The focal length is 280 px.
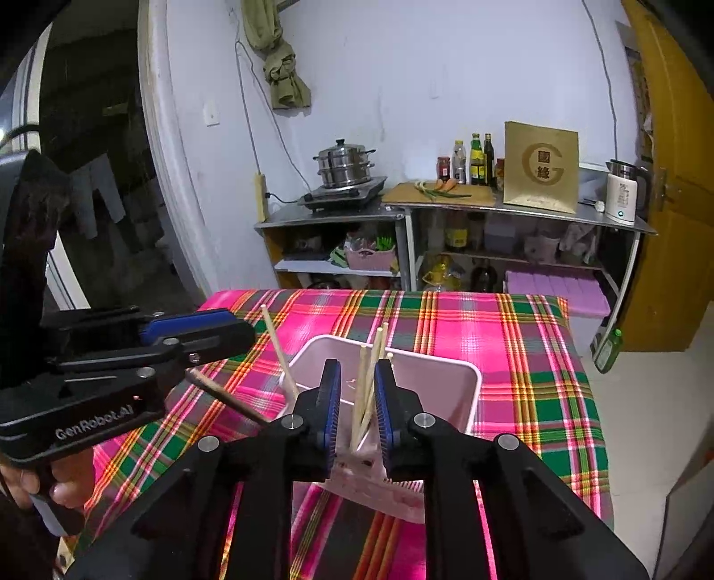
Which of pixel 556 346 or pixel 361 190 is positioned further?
pixel 361 190

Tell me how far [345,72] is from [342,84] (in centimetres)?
8.2

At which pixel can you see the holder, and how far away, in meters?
[428, 379], 0.209 meters

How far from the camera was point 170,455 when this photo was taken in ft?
0.910

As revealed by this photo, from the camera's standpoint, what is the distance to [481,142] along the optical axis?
106.7cm

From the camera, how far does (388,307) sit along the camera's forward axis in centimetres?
49.8

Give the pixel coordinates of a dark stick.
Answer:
[223, 395]

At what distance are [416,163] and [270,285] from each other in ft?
3.329

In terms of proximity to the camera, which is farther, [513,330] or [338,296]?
[338,296]

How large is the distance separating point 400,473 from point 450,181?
121.3 cm

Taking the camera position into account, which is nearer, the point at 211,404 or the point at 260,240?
the point at 211,404

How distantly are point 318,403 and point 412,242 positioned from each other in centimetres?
105.2

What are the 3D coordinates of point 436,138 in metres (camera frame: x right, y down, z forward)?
(0.405, -0.805, 1.158)

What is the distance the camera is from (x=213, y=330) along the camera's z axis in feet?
0.393

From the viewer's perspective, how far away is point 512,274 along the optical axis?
1164 mm

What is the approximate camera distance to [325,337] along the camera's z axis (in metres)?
0.243

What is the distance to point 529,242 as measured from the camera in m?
1.132

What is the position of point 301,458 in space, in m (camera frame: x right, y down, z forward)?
(-0.015, 0.046, 0.068)

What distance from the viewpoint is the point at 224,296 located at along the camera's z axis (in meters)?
0.637
